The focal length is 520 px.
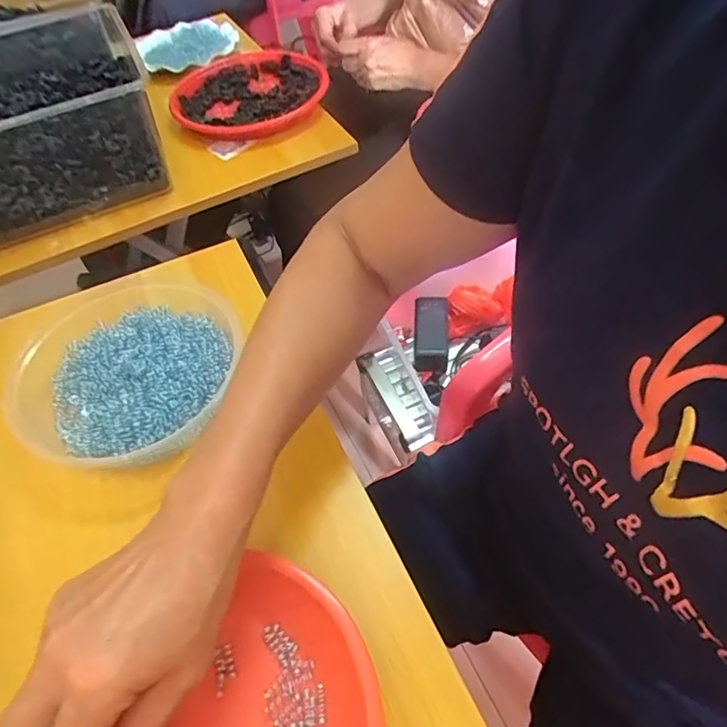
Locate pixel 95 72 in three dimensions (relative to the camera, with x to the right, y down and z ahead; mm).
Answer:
(-403, -437, 786)

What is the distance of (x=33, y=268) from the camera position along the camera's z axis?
0.651 metres

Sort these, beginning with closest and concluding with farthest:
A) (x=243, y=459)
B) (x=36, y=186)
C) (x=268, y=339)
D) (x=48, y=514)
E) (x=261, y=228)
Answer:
(x=243, y=459), (x=268, y=339), (x=48, y=514), (x=36, y=186), (x=261, y=228)

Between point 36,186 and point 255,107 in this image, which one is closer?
point 36,186

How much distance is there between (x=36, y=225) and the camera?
0.655 m

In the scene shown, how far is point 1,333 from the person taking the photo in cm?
50.3

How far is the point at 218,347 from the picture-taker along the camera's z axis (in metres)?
0.450

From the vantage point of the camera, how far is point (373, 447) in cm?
103.9

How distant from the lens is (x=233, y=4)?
4.619 ft

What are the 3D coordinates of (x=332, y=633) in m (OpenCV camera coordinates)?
(-0.019, 0.165, 0.321)

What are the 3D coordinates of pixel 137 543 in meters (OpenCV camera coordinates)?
(-0.117, 0.093, 0.270)

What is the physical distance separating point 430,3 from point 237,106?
354mm

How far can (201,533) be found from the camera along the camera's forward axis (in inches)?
10.39

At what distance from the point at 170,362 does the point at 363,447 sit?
632 millimetres

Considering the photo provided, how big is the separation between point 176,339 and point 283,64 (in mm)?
591

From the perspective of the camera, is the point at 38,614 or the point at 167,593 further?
the point at 38,614

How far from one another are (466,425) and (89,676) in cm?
37.9

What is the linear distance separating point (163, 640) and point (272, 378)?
0.485 feet

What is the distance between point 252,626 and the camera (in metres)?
0.327

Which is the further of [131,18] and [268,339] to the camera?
[131,18]

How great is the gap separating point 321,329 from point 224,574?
0.534 ft

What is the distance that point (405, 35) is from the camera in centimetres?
85.0

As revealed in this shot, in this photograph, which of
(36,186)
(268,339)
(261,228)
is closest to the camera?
(268,339)
